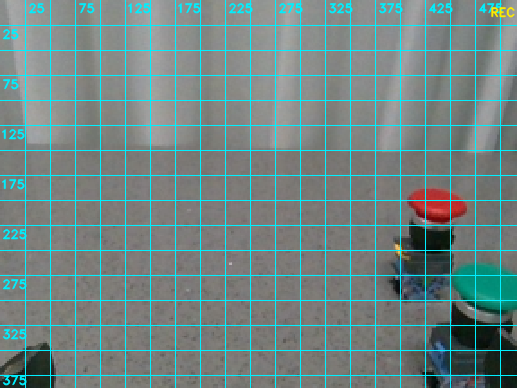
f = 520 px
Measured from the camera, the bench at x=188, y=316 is 35.7 cm away.
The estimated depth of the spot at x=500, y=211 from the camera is 55.5 cm.
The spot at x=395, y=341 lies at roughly 34.8 cm from the camera.
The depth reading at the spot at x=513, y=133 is 72.3 cm.
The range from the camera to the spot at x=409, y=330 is 36.0 cm.
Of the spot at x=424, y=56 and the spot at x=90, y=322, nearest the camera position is the spot at x=90, y=322.
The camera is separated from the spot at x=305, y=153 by 70.2 cm.
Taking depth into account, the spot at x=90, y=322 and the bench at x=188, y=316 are 6.8 cm apart.
